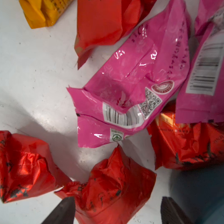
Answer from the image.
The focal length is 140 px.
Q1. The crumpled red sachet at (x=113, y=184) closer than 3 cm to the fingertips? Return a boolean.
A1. True

